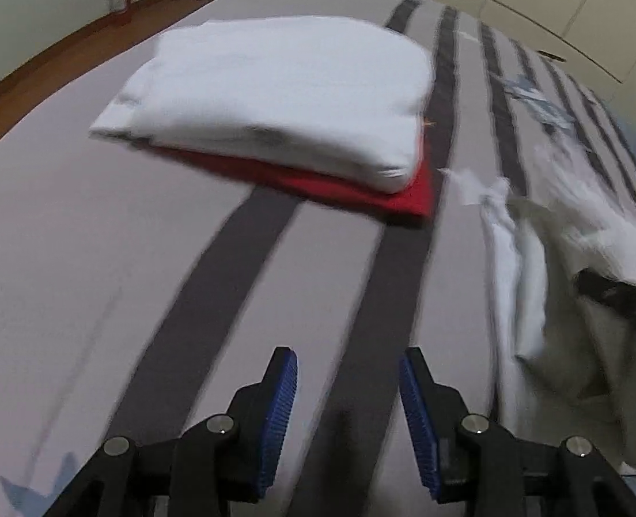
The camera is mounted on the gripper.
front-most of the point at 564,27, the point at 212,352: The point at 212,352
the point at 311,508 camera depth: 0.147 m
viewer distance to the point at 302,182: 0.248 m
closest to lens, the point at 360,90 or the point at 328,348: The point at 328,348
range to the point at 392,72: 0.265 m
